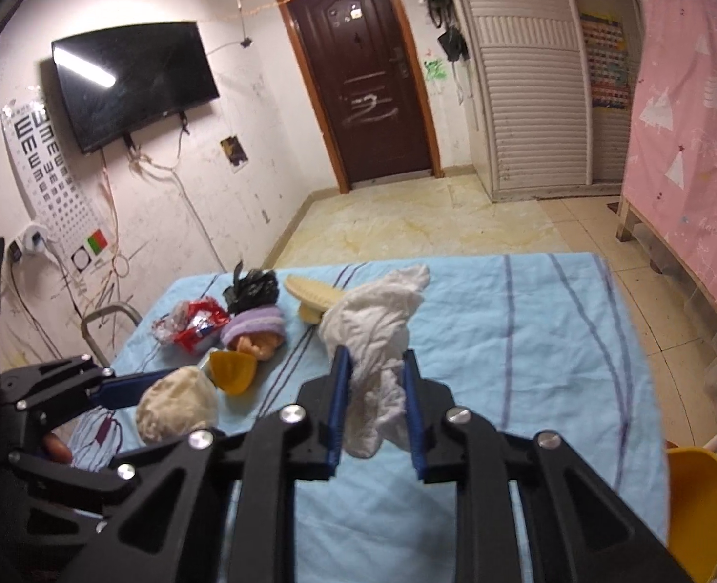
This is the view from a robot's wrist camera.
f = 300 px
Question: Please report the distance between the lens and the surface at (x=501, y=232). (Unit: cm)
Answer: About 154.0 centimetres.

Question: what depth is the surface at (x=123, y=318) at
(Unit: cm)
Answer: About 84.3 centimetres.

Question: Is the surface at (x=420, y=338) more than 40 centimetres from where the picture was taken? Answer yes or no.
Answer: No.

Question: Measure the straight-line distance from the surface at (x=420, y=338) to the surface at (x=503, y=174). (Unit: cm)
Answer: About 185.5 centimetres.

